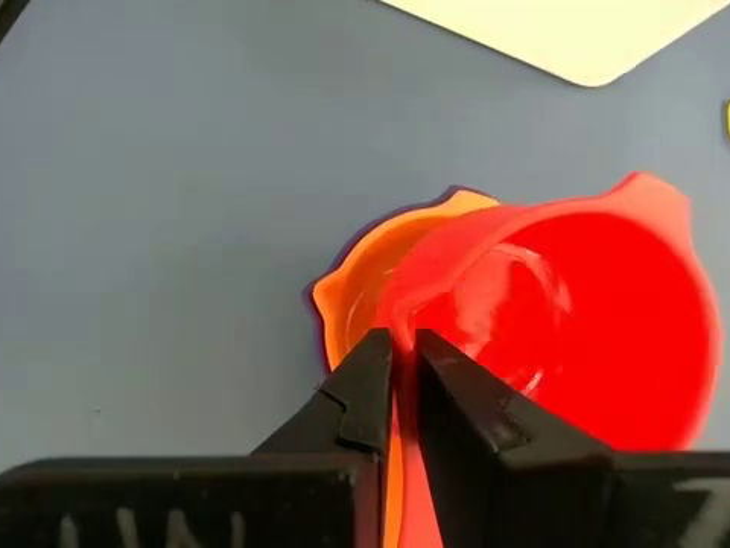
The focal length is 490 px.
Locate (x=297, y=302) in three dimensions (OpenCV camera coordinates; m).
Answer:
(-0.028, 0.011, 0.205)

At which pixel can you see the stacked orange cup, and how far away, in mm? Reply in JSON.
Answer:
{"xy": [365, 289], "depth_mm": 156}

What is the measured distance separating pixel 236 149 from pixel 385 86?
0.246 ft

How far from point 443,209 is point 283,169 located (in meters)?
0.084

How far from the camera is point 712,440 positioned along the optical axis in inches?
8.80

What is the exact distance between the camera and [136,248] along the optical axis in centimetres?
19.8

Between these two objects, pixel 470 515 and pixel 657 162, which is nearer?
pixel 470 515

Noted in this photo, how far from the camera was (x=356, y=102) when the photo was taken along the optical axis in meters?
0.226

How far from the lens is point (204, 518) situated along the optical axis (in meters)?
0.036

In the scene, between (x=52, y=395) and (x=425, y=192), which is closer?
(x=52, y=395)

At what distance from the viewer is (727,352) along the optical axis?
0.766ft

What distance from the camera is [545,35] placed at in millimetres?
225

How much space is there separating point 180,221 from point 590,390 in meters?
0.162

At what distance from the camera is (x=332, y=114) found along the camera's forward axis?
22.3 centimetres

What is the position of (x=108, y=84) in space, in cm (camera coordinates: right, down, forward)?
(-10.8, -8.0, 20.8)

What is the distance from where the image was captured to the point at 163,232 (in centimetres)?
20.1

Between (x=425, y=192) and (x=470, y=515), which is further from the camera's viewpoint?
(x=425, y=192)

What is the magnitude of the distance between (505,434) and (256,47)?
0.212 m
